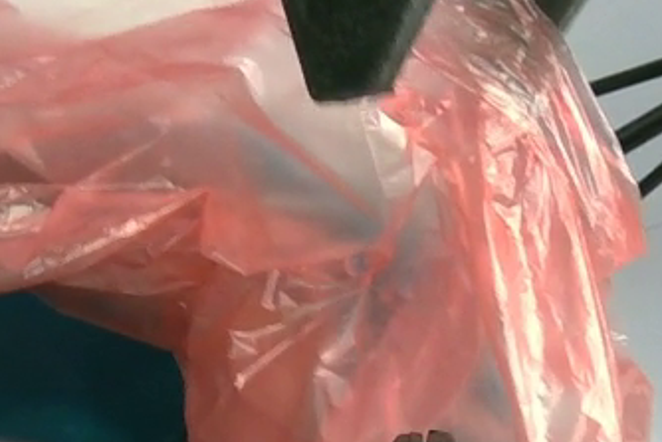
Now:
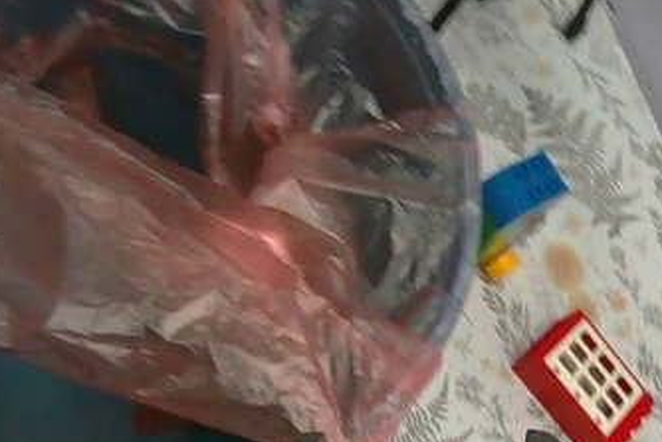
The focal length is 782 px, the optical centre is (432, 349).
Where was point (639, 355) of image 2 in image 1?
out of view
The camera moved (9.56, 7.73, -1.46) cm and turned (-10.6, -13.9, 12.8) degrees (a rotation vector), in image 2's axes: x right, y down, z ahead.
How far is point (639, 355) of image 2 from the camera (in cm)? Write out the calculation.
In image 1: out of view, so can't triangulate
Depth by eye ≈ 65.2 cm
